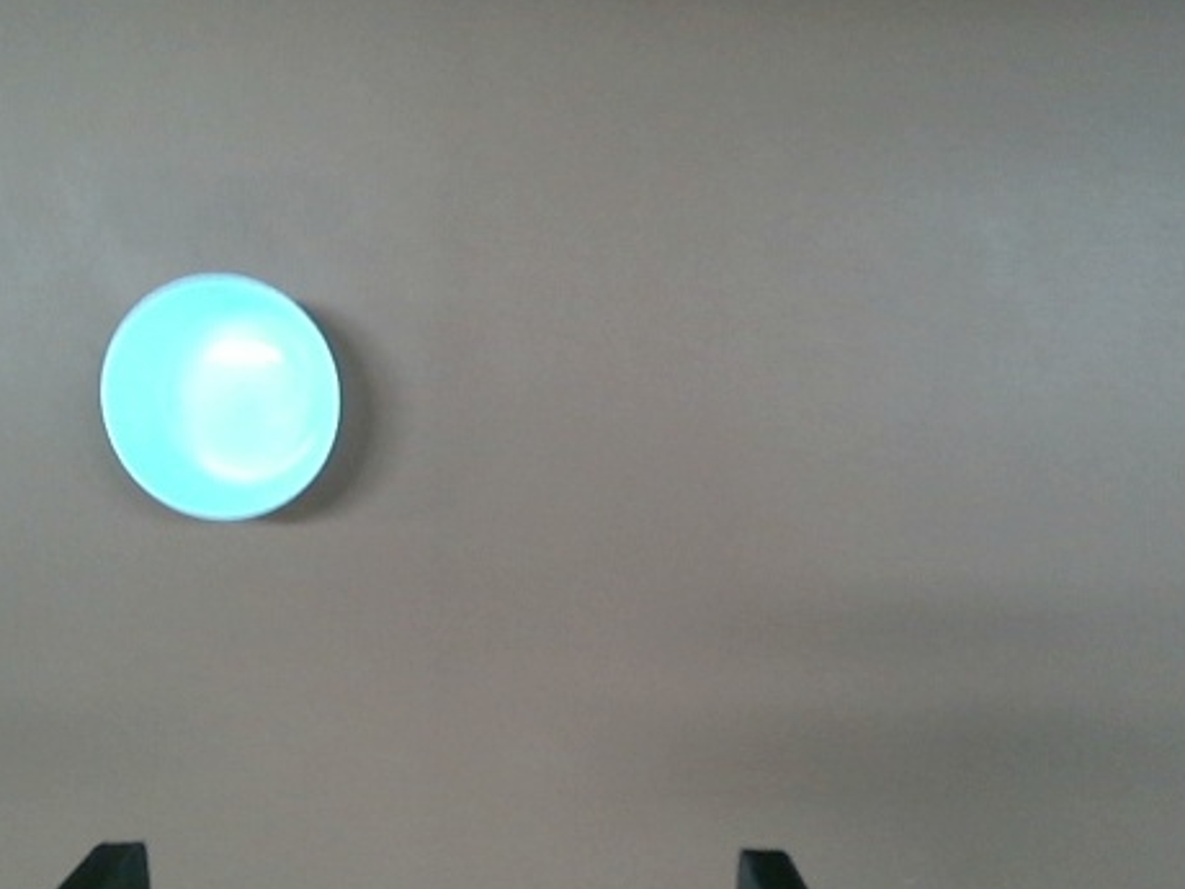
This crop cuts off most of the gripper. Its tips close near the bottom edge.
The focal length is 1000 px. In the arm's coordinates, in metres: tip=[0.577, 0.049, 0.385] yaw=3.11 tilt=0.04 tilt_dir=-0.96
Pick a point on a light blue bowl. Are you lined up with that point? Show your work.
Light blue bowl: at (217, 374)
Where the gripper would land: (508, 558)
Gap right in the image ≈ -0.151 m
Gap up in the image ≈ 0.099 m
Image right, in the arm's axes = (cos(yaw), sin(yaw)) = (cos(3.11), sin(3.11)) = (-1.000, 0.032)
Image up, in the arm's axes = (-sin(yaw), cos(yaw)) = (-0.032, -1.000)
Move = gap right · image right + gap up · image up = -0.151 · (-1.000, 0.032) + 0.099 · (-0.032, -1.000) = (0.148, -0.104) m
New position = tip + move = (0.577, 0.049) + (0.148, -0.104) = (0.725, -0.055) m
Distance to move = √(0.148² + (-0.104)²) = 0.181 m
Lined up (within 0.02 m)? 0.181 ≥ 0.02, so no
